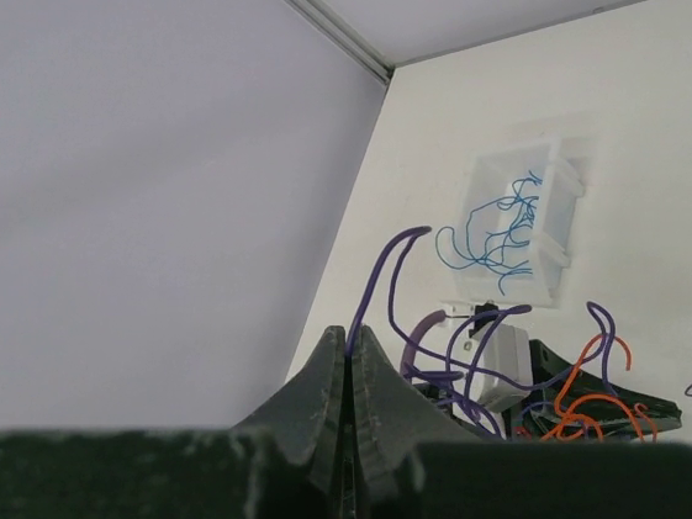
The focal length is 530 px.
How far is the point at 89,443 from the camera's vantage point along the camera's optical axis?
0.108 ft

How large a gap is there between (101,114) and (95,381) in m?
0.372

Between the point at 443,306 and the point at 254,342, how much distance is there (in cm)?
35.4

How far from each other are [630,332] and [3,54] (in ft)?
2.597

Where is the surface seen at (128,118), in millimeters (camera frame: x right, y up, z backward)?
(-307, 198, -758)

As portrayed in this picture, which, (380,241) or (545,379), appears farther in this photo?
(380,241)

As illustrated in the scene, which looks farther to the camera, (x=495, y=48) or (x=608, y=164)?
(x=495, y=48)

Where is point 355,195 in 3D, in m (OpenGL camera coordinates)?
(0.017, 0.112, -0.937)

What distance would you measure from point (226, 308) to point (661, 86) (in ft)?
2.212

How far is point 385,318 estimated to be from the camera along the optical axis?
2.533 ft

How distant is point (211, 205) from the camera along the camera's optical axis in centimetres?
84.1

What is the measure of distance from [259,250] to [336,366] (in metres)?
0.804

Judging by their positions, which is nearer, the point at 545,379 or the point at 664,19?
the point at 545,379

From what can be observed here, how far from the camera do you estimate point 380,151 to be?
3.063 feet

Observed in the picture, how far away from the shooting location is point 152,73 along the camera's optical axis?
0.774 meters

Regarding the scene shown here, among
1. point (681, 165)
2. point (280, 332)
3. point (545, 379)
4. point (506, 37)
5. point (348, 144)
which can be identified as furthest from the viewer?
point (348, 144)

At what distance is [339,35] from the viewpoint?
949mm

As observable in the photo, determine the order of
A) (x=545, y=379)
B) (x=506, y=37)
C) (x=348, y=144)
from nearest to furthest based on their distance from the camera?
(x=545, y=379)
(x=506, y=37)
(x=348, y=144)

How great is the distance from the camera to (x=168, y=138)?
79.4 cm

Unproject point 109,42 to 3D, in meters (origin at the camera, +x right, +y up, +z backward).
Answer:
(-0.325, 0.297, -0.736)

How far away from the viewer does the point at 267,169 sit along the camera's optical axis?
899 millimetres

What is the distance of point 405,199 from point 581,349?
0.378 metres

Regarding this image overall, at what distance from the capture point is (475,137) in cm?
78.0
